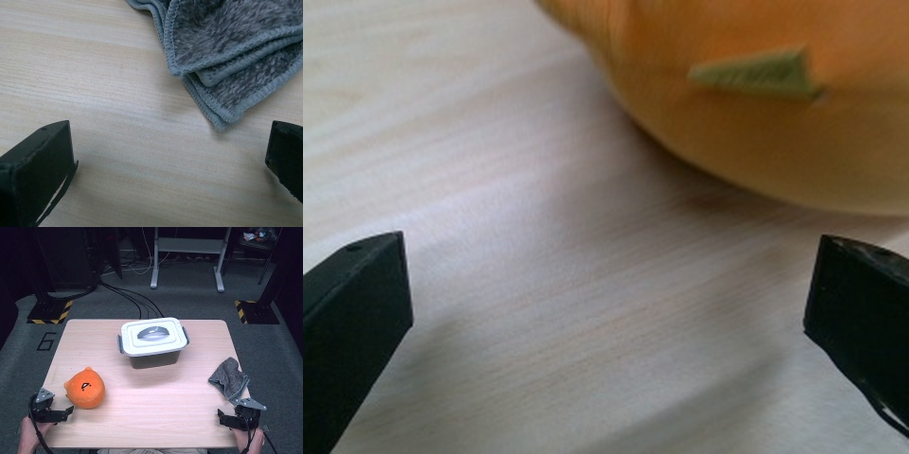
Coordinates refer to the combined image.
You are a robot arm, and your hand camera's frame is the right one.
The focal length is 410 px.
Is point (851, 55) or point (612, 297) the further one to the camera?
point (612, 297)

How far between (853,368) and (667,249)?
5.2 centimetres

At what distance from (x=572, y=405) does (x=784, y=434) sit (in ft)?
0.171

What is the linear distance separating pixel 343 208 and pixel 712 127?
0.103m

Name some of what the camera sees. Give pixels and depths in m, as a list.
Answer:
- plush toy (796, 97): 0.069 m

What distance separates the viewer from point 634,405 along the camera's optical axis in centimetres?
10.1

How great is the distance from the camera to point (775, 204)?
131 millimetres

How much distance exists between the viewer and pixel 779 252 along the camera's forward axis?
124 millimetres

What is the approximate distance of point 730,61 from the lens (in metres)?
0.071

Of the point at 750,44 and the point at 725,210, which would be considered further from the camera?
the point at 725,210

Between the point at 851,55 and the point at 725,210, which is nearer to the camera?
the point at 851,55

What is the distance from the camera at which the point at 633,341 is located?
108 mm

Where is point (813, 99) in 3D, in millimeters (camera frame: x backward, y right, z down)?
(-69, 33, -21)

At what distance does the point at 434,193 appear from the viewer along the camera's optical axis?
118 mm

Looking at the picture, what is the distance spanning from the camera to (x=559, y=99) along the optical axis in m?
0.137

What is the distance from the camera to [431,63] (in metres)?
0.138

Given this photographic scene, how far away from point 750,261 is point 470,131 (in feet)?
0.309

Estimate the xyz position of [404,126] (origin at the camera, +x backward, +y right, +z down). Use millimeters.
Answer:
(-126, -65, -33)
